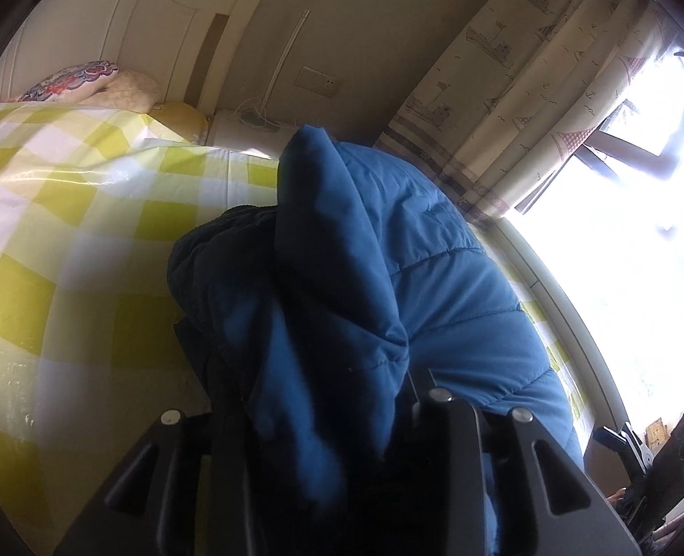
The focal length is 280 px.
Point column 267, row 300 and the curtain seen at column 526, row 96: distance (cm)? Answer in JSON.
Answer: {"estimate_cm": 88.0}
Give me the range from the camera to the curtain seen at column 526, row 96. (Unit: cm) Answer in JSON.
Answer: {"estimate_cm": 52.6}
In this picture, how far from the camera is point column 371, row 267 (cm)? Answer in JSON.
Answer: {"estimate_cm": 8.1}
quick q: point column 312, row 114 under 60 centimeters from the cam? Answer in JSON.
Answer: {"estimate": false}
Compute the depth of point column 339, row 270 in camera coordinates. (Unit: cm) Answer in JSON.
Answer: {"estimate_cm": 8.1}
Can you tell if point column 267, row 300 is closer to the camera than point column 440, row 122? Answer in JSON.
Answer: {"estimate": true}
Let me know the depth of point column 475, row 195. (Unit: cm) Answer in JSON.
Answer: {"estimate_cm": 63.4}
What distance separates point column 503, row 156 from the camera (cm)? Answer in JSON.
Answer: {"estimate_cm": 55.9}
